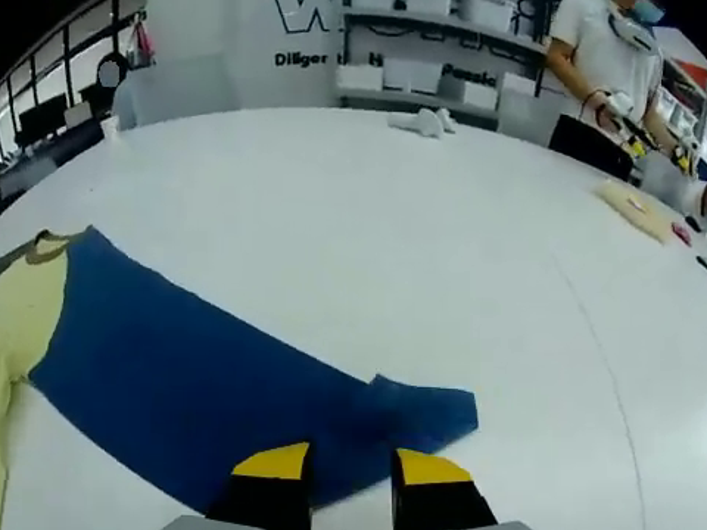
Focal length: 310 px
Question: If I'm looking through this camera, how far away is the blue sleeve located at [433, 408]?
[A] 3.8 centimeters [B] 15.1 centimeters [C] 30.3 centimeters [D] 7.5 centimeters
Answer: B

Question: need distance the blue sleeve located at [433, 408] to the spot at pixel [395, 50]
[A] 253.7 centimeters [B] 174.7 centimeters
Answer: A

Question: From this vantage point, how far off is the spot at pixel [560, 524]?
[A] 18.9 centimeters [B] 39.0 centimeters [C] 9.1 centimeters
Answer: C

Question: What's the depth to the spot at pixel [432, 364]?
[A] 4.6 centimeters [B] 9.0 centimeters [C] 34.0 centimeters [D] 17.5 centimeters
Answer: D

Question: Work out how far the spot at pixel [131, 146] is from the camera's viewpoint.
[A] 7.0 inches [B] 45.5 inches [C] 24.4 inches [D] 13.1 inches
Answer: C

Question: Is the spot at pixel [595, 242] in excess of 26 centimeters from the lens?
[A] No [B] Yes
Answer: B

